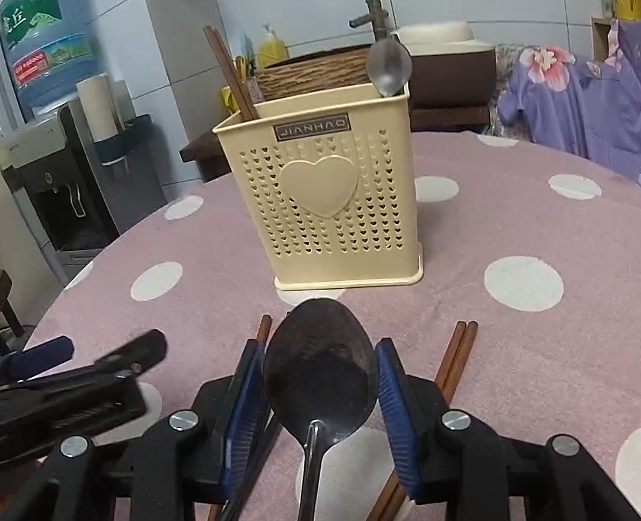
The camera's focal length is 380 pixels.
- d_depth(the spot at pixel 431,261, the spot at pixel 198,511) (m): 0.15
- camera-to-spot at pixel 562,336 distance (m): 0.22
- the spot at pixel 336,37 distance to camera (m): 1.09
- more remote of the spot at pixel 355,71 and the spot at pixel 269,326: spot at pixel 355,71
